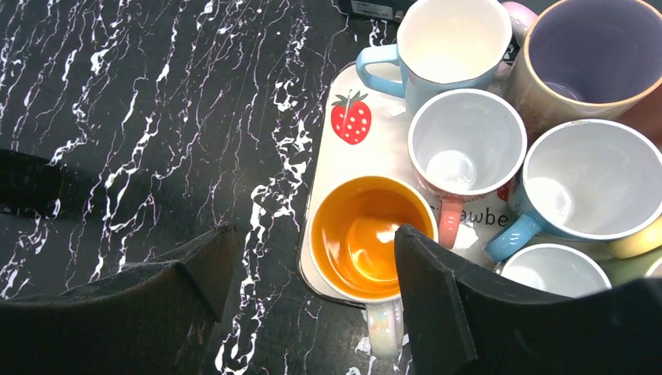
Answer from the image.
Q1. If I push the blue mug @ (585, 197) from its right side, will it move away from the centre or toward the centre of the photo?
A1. toward the centre

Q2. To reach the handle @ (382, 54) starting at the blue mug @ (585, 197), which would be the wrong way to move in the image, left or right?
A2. right

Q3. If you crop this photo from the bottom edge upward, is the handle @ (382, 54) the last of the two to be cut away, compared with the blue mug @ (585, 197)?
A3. yes

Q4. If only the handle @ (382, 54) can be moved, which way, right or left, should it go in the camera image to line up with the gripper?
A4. left

